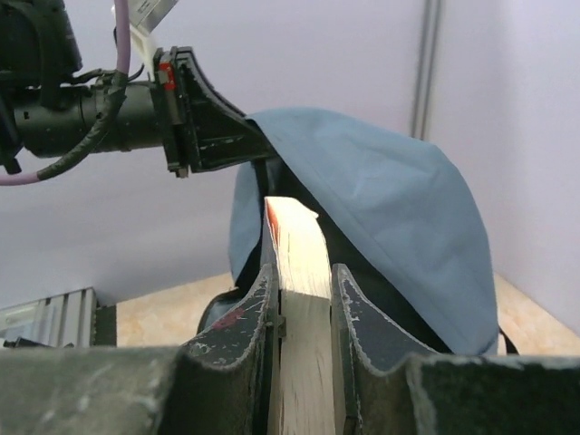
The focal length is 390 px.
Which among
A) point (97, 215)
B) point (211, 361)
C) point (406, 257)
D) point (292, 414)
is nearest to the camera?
point (211, 361)

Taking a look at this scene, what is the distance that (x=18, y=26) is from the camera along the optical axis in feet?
0.926

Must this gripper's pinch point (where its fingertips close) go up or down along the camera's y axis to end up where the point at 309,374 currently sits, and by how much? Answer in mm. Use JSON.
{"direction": "down", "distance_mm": 29}

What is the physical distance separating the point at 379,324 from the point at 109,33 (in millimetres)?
663

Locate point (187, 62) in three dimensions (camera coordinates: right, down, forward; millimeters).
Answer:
(-79, -121, 313)

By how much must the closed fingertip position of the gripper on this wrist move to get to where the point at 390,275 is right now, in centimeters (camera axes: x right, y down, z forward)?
(8.2, 3.1, 19.6)

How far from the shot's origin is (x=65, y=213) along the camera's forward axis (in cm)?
70.4

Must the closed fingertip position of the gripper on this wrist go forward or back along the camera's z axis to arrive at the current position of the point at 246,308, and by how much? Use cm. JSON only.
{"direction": "back", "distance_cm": 4.7}

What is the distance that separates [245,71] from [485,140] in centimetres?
46.2

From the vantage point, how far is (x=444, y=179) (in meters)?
0.326

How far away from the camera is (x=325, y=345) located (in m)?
0.129

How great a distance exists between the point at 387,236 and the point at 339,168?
7.4cm

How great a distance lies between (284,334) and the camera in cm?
12.9

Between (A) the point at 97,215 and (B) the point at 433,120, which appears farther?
(B) the point at 433,120

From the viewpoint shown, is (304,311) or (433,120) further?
(433,120)

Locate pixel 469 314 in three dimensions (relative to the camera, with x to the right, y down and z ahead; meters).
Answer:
(0.164, 0.088, 0.342)

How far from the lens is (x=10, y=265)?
0.714m

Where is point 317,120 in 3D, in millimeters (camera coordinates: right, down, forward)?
(27, -93, 374)

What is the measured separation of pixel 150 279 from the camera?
2.695 feet

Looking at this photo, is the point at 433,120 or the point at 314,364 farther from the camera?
the point at 433,120

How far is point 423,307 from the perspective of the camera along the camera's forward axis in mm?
344

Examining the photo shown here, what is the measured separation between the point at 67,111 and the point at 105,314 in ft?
1.674

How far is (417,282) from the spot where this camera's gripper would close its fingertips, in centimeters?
22.0

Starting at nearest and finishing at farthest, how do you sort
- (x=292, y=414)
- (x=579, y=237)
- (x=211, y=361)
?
(x=211, y=361), (x=292, y=414), (x=579, y=237)

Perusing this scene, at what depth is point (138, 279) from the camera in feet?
2.664

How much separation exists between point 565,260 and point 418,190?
454 mm

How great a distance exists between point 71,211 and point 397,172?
0.600 meters
